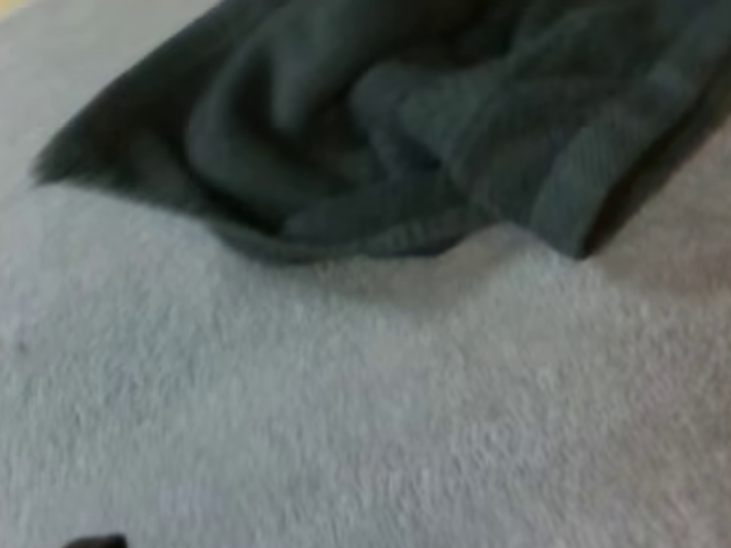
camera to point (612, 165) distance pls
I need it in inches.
approximately 12.8in
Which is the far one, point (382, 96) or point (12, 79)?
point (12, 79)
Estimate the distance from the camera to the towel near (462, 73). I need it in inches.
approximately 14.2in
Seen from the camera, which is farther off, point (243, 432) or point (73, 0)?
point (73, 0)
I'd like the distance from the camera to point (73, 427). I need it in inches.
approximately 15.0in
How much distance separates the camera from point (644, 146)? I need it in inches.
approximately 12.9in
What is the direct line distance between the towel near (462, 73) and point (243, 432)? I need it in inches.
approximately 5.2in
